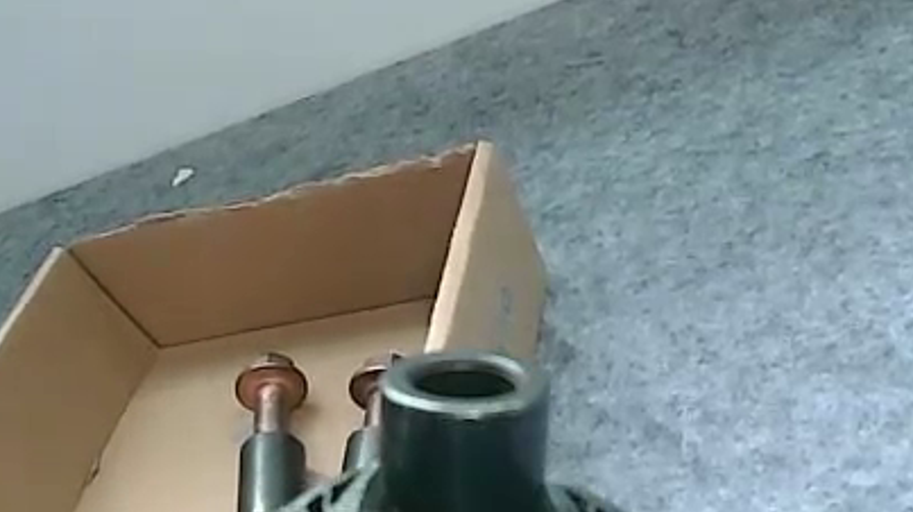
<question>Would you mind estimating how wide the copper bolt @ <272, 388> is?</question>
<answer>Just about 1.8 cm.</answer>
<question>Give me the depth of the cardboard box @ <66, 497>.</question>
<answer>Around 31.3 cm.</answer>
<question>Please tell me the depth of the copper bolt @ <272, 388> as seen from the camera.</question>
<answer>It's about 29.8 cm away.</answer>
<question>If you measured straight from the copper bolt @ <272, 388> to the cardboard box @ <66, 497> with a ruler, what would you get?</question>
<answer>Straight line: 7.6 cm.</answer>
